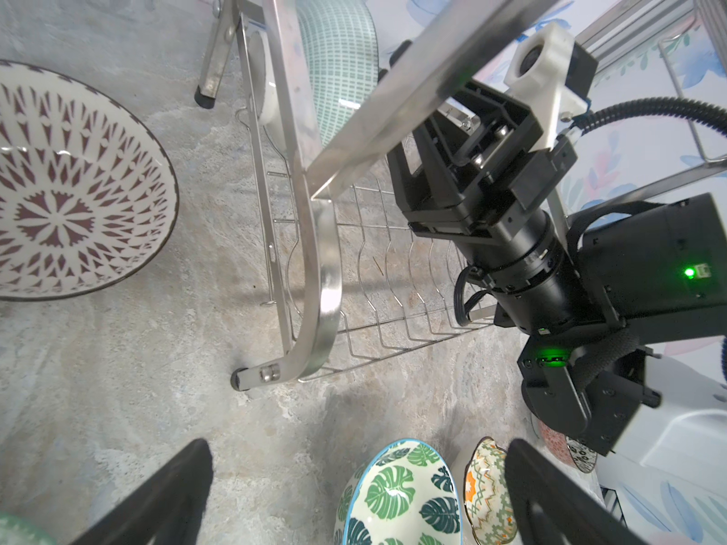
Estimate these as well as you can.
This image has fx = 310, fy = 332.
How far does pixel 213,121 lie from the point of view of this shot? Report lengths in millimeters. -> ~274 mm
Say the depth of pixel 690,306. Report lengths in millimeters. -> ~160 mm
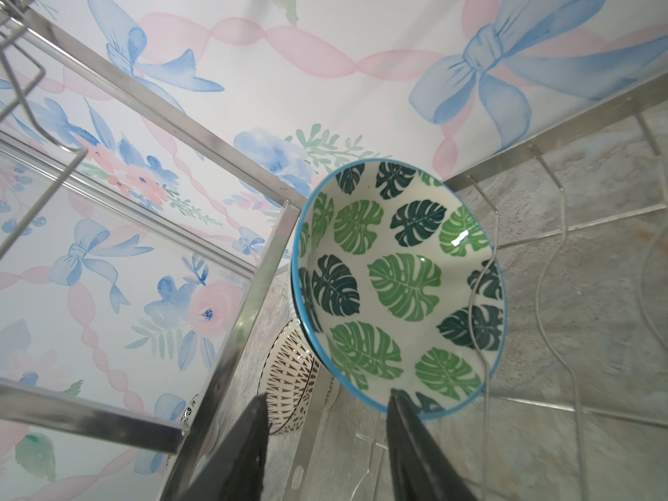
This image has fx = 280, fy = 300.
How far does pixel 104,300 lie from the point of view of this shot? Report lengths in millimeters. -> ~604 mm
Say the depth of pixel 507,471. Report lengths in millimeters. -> ~157 mm
